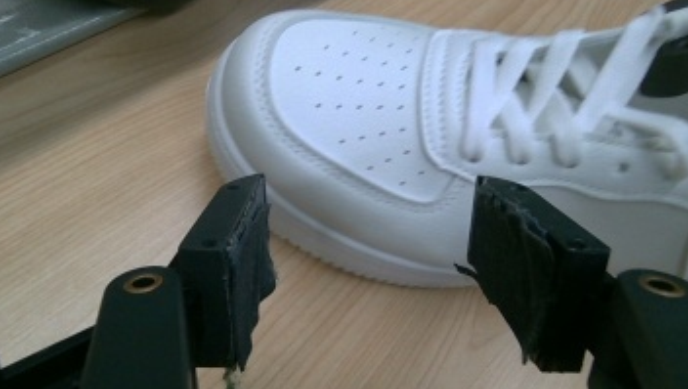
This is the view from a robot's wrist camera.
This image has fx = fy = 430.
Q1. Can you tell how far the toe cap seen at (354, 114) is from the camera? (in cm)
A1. 15.4 cm

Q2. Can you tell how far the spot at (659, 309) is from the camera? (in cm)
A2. 6.2 cm

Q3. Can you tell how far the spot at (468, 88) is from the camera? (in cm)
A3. 15.8 cm

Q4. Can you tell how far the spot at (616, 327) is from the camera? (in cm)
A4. 6.7 cm

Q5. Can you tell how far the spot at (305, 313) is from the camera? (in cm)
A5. 18.1 cm

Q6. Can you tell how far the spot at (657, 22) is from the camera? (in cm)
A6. 15.9 cm

